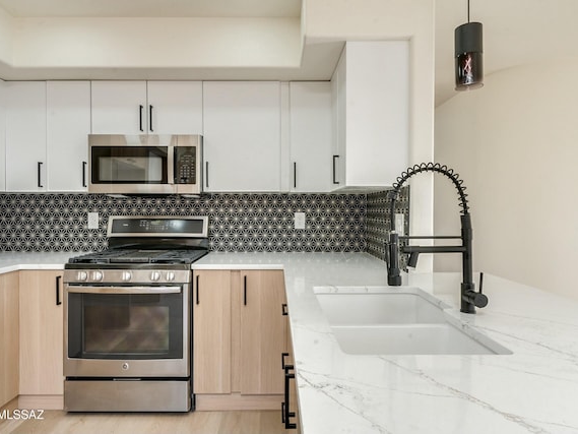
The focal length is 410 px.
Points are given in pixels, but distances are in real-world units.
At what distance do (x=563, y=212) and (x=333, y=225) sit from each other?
2105mm

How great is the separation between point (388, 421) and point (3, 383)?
96.5 inches

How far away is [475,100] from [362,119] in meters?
2.64

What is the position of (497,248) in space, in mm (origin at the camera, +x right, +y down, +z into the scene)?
(1969, 298, 3950)

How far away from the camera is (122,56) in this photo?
2468 mm

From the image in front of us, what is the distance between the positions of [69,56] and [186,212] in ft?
3.98

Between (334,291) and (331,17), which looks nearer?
(334,291)

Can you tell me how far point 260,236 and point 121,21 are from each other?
1.63 metres

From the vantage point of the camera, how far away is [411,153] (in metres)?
2.10

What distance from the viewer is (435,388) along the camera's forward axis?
0.71 meters

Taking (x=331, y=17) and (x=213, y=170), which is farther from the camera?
(x=213, y=170)

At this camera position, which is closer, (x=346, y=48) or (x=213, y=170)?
(x=346, y=48)

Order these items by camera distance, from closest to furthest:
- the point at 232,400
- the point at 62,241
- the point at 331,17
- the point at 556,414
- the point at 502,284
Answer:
the point at 556,414, the point at 502,284, the point at 331,17, the point at 232,400, the point at 62,241

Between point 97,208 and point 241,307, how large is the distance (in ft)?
4.46

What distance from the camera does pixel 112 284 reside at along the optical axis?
2316 mm

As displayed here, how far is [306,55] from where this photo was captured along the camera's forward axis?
229 cm

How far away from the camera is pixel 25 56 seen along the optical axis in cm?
247

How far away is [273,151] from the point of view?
2760 mm

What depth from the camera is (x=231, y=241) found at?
117 inches

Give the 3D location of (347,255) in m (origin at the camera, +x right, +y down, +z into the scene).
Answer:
(0.41, 0.27, 2.88)

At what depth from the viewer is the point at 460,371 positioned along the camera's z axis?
2.60ft

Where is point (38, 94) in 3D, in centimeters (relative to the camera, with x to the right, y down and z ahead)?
(-166, -81, 271)

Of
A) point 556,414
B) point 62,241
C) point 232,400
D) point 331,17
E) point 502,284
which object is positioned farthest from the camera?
point 62,241
